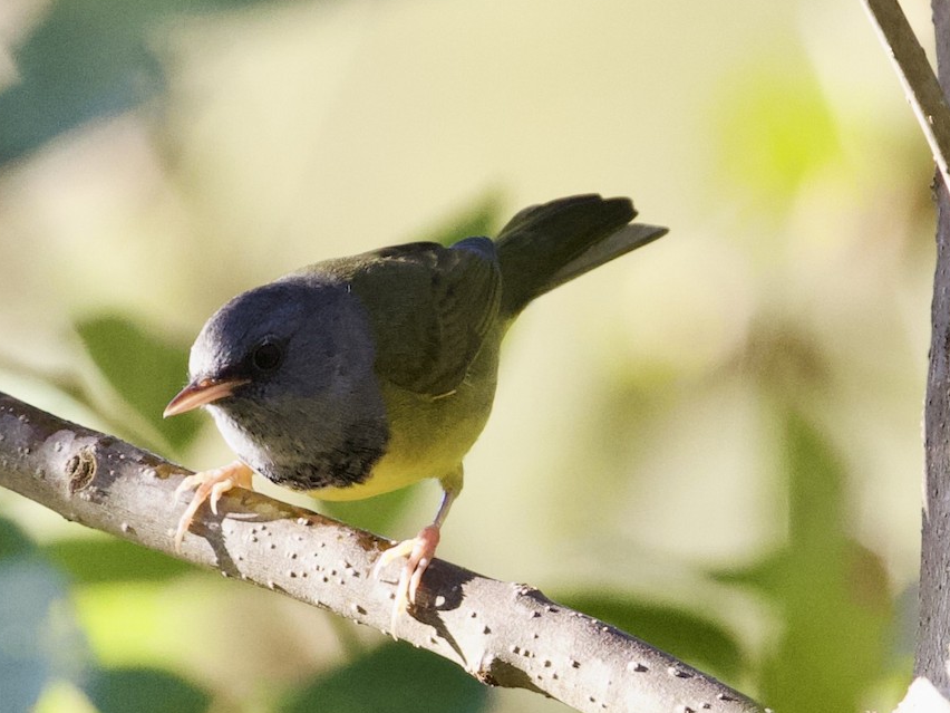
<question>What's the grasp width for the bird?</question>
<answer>5.1 centimetres</answer>
